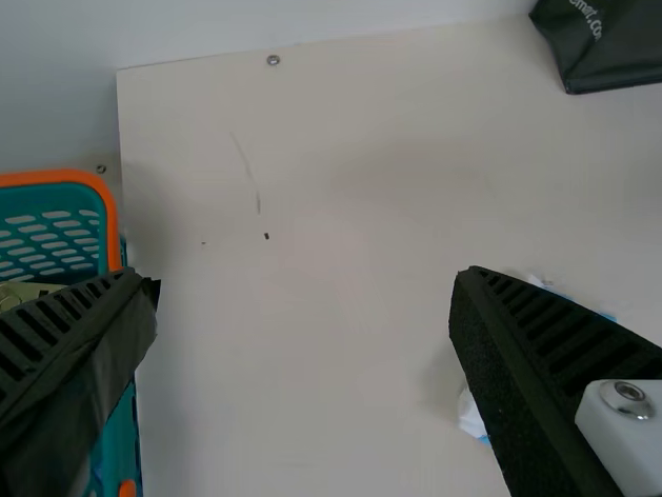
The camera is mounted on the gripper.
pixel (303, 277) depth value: 37.1 centimeters
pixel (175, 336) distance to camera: 35.0 centimeters
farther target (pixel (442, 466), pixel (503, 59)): pixel (503, 59)
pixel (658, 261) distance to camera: 39.0 centimeters
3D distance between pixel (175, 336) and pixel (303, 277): 12.1 centimeters
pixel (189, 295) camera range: 36.2 centimeters
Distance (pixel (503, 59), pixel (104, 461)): 53.0 centimeters
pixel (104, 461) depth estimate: 26.0 centimeters
